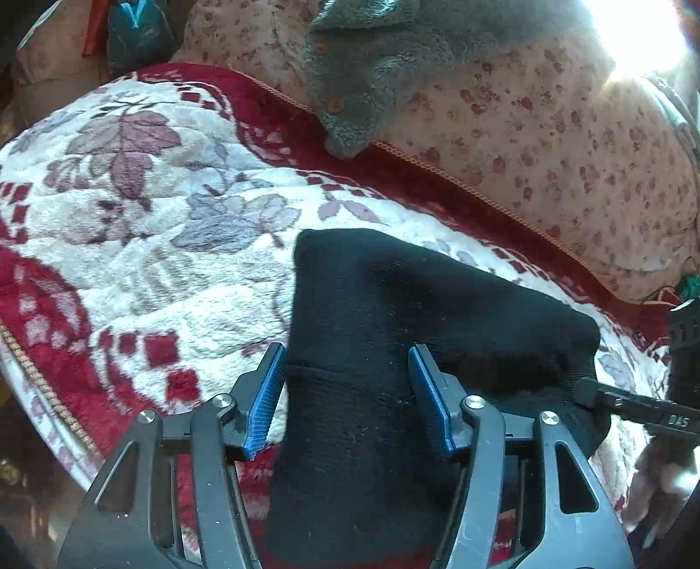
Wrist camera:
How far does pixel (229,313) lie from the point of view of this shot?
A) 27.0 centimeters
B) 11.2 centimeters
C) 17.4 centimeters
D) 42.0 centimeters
C)
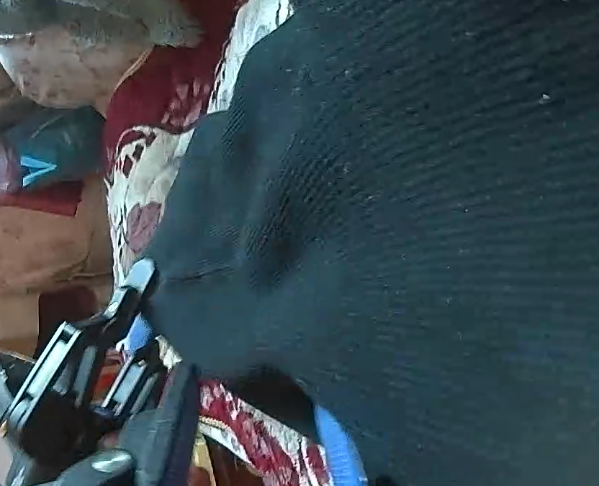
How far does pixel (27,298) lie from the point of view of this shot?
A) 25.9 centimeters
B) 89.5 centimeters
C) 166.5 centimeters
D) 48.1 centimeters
C)
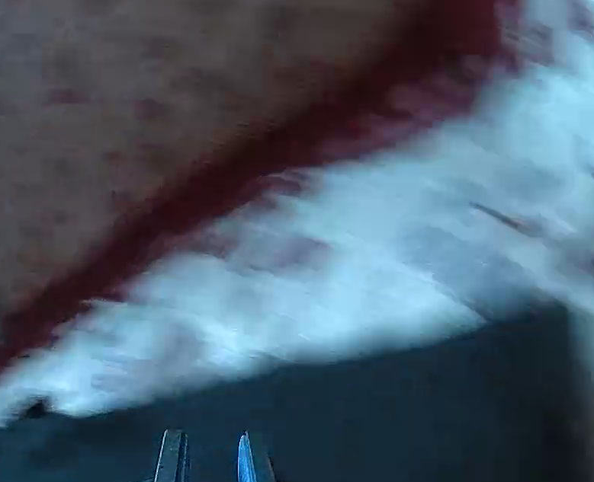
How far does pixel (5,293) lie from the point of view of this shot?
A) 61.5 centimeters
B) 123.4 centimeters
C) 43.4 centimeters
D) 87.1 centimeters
A)
